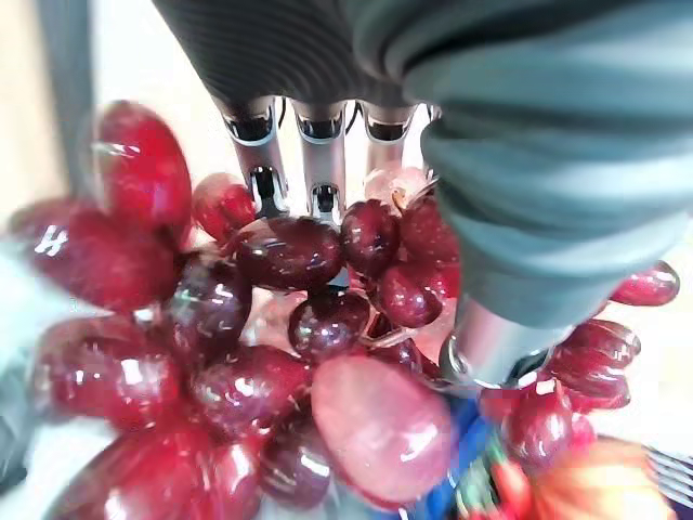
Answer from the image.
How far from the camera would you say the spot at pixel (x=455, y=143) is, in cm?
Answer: approximately 5.6 centimetres
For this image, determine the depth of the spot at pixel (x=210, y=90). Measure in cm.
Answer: approximately 8.2 centimetres
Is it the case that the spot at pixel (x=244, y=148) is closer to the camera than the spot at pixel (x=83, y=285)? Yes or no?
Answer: no
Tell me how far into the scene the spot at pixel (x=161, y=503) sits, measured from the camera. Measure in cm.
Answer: approximately 7.3 centimetres
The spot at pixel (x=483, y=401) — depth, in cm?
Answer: approximately 11.2 centimetres
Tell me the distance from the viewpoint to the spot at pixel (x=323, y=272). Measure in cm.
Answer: approximately 9.1 centimetres
